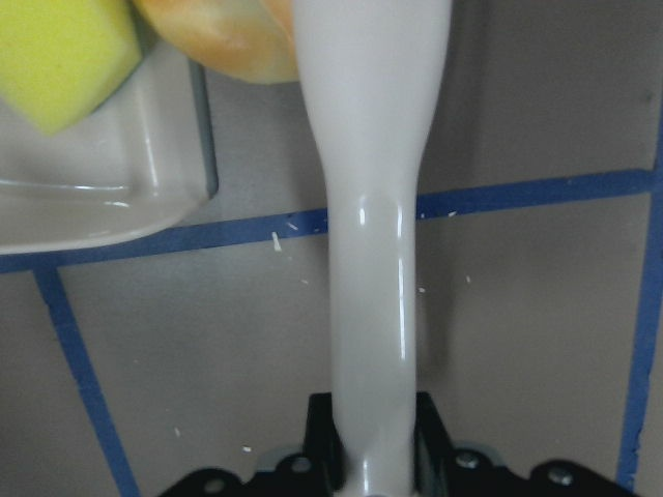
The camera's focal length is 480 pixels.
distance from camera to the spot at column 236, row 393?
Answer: 20.9 cm
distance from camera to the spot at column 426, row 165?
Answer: 17.5 cm
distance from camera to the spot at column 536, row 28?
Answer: 15.9 cm
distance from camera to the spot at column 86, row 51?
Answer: 14.1 cm
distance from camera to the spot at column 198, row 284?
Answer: 18.9 cm
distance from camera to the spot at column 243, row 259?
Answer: 18.6 cm
